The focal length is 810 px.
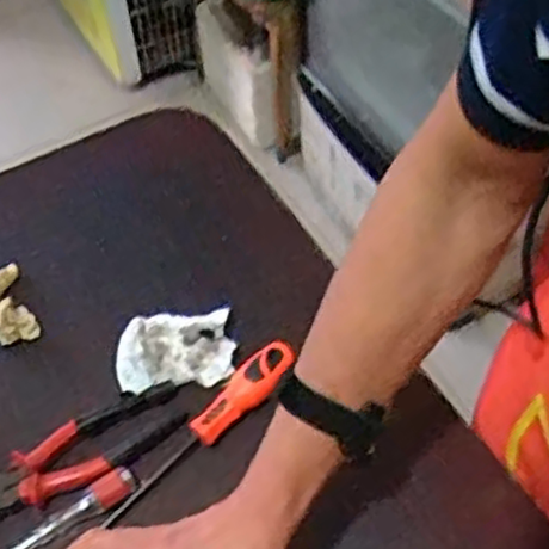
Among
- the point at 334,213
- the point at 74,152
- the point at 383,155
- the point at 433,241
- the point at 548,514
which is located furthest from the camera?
the point at 334,213

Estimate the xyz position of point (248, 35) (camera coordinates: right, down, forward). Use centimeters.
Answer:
(-6.1, -56.5, 194.2)

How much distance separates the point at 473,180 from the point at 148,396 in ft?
1.143

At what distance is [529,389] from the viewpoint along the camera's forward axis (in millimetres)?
567

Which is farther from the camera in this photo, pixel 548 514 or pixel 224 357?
pixel 224 357

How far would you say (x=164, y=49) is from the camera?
2.019 metres

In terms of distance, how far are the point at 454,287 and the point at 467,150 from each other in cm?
8.1

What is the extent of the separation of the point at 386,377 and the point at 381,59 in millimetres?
1086

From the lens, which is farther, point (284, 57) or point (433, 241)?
point (284, 57)

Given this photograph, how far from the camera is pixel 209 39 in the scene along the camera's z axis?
1.984 m

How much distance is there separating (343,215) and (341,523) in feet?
3.784

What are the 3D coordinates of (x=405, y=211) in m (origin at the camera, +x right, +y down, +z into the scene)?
(0.073, -0.035, 0.458)

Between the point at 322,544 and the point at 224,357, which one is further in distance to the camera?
the point at 224,357

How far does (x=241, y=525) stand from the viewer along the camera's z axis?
49.0 cm

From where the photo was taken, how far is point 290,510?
1.615ft

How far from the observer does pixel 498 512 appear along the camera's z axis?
0.624 metres

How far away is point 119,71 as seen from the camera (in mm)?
2057

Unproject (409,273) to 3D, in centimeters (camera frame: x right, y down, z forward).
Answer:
(7.8, 0.0, 47.1)

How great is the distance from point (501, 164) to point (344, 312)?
121 mm

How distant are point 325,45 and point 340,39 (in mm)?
45

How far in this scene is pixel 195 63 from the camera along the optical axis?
82.26 inches

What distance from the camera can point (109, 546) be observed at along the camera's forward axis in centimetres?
52.0

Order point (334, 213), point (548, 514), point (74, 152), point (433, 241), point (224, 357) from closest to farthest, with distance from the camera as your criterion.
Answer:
point (433, 241) < point (548, 514) < point (224, 357) < point (74, 152) < point (334, 213)
